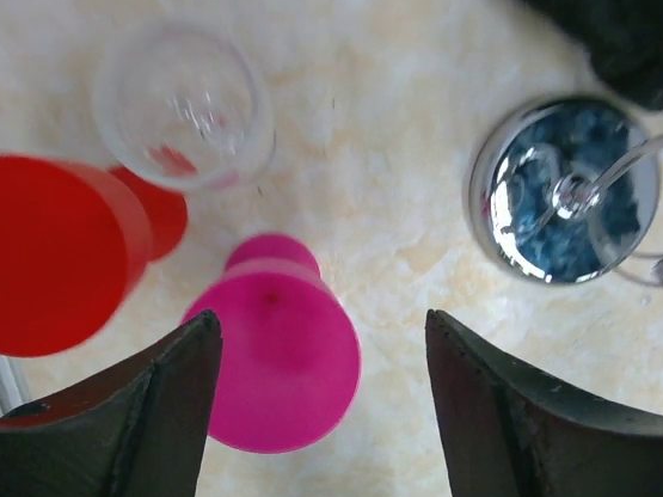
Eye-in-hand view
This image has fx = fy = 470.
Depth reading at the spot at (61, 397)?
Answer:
8.2 centimetres
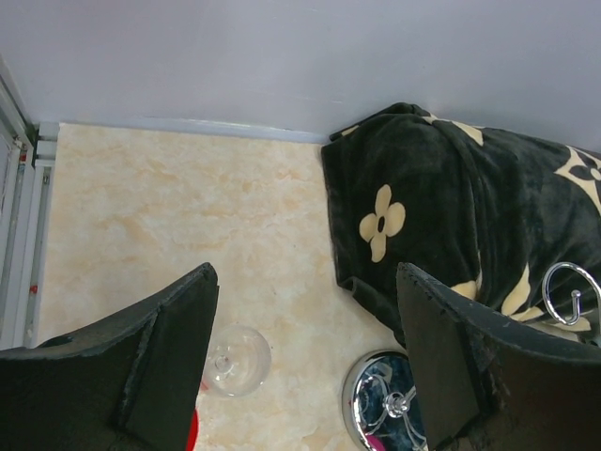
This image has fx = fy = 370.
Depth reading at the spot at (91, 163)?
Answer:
50.7 centimetres
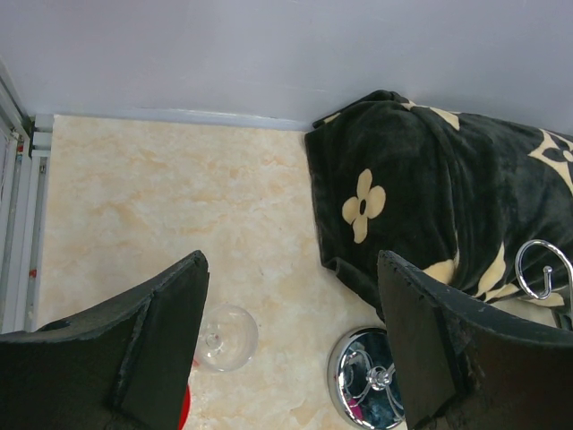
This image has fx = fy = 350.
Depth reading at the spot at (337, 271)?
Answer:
53.9 centimetres
